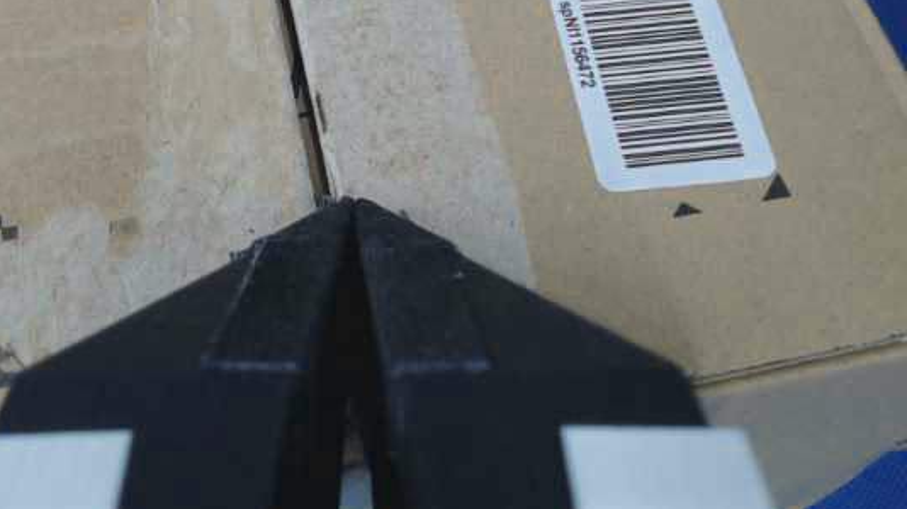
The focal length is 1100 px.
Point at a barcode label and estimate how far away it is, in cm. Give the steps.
Position in the image: (666, 107)
Endpoints: (570, 70), (725, 28)
Apparent size = √((725 − 570)² + (70 − 28)²) = 161 px
Physical size ≈ 2.9 cm
Distance from the camera = focal length × physical size / apparent size = 1100 × 2.9 / 161 = 19.8 cm
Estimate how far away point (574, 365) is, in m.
0.096
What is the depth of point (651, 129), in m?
0.178
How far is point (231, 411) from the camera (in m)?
0.091
